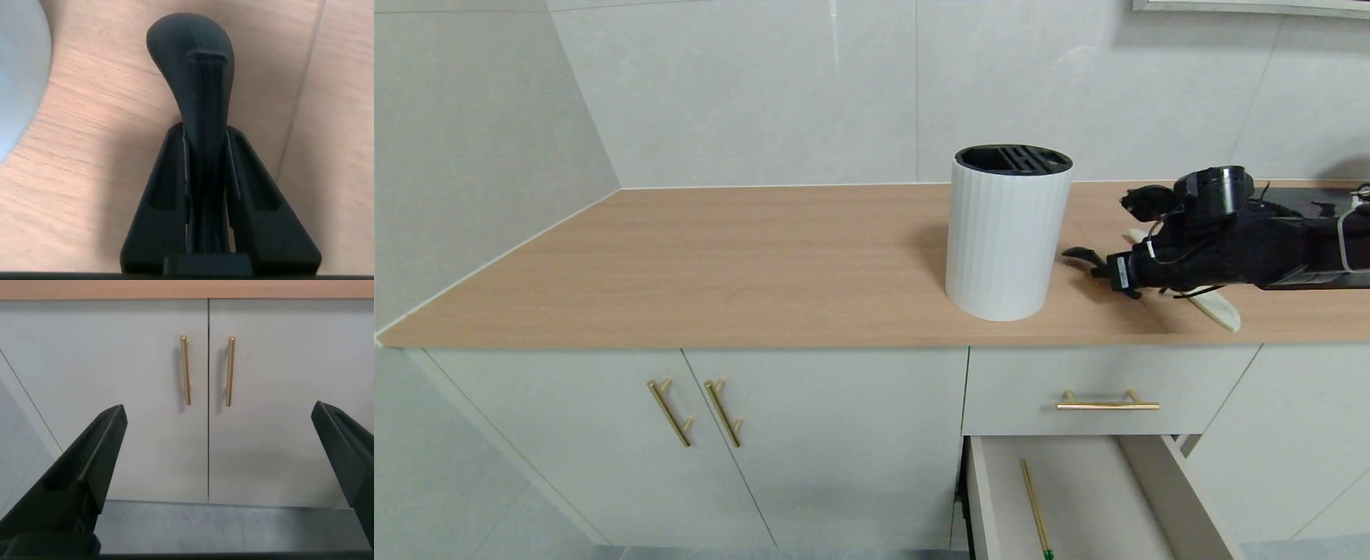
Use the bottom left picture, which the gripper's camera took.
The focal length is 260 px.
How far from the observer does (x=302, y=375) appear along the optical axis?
0.473 m

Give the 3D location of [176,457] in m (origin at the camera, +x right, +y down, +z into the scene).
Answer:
(-0.028, 0.100, 0.674)

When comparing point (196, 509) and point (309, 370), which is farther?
point (196, 509)

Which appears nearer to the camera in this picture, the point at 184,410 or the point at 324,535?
the point at 184,410

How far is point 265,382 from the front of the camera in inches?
19.40

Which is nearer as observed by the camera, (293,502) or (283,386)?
(283,386)

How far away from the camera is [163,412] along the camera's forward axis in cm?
56.6

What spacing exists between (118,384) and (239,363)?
24.4cm

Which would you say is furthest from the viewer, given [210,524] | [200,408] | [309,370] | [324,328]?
[210,524]

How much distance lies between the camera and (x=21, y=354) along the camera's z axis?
492mm

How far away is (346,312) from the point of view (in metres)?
0.384

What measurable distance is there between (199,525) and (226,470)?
29.7 cm

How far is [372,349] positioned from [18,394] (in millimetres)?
705

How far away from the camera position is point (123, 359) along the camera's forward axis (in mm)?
480

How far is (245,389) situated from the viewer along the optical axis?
1.664 feet

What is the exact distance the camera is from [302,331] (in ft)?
1.354

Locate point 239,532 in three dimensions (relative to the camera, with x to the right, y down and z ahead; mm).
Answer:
(179, 385, 852)

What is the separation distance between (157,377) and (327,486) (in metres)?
0.588

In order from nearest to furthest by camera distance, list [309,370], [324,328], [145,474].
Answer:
[324,328] → [309,370] → [145,474]

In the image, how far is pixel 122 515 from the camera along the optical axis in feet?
2.996

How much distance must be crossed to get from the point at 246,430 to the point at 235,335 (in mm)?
239

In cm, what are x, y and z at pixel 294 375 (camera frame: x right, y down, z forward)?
(20.4, -8.6, 47.4)

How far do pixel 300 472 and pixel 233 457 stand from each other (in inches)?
7.90
